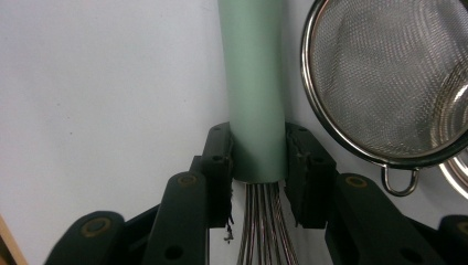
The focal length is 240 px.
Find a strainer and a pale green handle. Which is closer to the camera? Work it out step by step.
Strainer: pixel (384, 56), depth ≈ 10.2 cm
Pale green handle: pixel (248, 17), depth ≈ 7.8 cm
Depths: 7.8 < 10.2
Answer: pale green handle
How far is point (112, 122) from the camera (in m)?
0.119
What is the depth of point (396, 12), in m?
0.100
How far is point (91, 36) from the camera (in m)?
0.116
